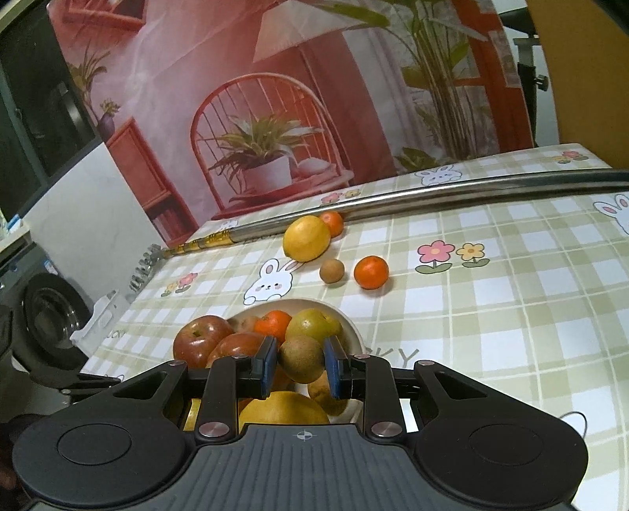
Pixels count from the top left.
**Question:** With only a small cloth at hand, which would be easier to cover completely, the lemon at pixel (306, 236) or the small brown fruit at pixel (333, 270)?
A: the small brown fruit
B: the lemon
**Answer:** A

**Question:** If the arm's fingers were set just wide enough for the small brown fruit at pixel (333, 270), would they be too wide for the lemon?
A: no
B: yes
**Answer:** A

